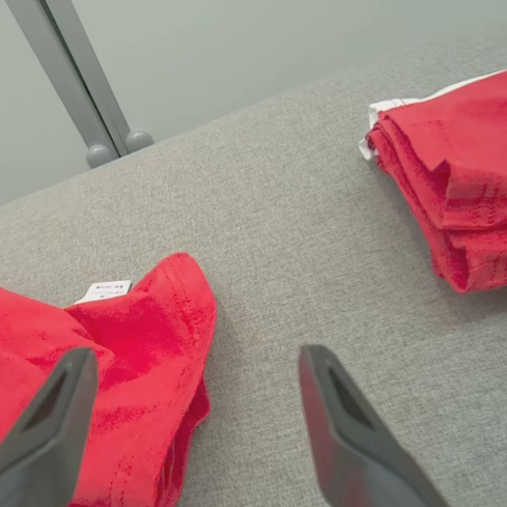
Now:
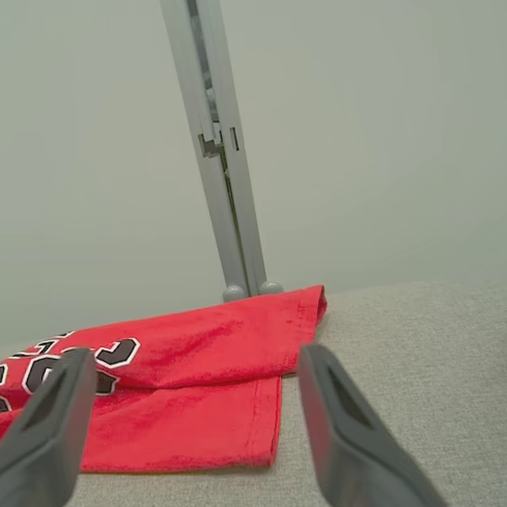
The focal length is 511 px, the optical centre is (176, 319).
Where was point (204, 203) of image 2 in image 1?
[31, 49]
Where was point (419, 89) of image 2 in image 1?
out of view
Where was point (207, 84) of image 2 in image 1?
out of view
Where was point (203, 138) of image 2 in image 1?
out of view
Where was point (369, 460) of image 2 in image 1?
on the gripper
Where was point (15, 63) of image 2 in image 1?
out of view
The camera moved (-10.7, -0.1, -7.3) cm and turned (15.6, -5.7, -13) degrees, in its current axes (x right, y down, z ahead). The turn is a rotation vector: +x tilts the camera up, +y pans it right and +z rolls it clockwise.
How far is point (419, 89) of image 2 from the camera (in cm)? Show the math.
Match in image 1: out of view, so can't triangulate
Depth by eye ≈ 70.9 cm
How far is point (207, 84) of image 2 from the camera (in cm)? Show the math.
Match in image 1: out of view, so can't triangulate
Depth by eye ≈ 76.4 cm
